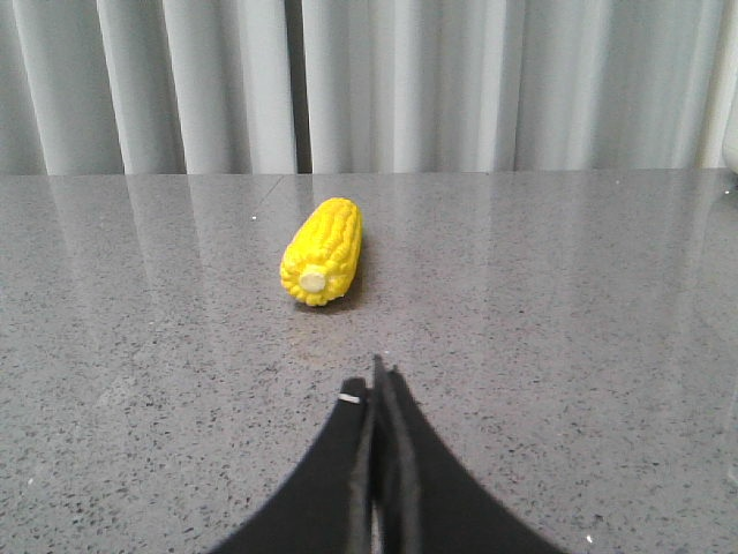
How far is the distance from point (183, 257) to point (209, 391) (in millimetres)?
210

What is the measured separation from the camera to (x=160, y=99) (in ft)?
2.537

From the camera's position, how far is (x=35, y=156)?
78.8 centimetres

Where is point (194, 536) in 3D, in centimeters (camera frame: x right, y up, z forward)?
(-6.4, -10.2, 21.4)

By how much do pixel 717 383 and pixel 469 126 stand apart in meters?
0.507

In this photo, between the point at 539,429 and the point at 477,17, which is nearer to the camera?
the point at 539,429

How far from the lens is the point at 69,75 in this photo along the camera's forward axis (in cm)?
75.1

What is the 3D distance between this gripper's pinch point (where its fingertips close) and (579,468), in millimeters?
162

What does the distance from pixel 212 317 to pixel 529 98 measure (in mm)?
533

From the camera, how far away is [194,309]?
39.0 cm

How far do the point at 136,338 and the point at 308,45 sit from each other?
489mm

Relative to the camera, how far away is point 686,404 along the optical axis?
28.0 cm

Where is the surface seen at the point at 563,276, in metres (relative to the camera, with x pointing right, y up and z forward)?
(0.149, -0.010, 0.428)

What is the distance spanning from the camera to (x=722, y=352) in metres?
0.323

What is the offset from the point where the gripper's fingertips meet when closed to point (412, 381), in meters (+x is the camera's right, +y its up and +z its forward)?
(0.022, -0.031, 0.187)

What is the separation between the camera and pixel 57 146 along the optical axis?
775mm

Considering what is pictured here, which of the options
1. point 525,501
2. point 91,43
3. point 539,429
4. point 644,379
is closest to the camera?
point 525,501

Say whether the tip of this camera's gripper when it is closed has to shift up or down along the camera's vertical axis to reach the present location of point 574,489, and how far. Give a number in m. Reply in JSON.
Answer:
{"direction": "down", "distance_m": 0.059}

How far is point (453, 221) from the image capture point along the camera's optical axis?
0.562m

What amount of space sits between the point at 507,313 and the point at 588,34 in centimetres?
47.6

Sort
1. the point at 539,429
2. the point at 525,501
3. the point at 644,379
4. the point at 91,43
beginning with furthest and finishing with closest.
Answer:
1. the point at 91,43
2. the point at 644,379
3. the point at 539,429
4. the point at 525,501

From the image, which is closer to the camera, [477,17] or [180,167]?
[477,17]

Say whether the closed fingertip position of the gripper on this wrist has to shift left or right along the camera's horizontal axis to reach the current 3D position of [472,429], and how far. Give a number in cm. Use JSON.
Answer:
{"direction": "right", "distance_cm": 4.7}

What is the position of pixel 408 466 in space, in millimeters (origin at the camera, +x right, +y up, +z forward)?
(6, -28, 79)

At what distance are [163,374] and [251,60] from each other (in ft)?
1.719

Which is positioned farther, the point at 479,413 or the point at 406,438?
the point at 479,413

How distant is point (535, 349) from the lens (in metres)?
0.331
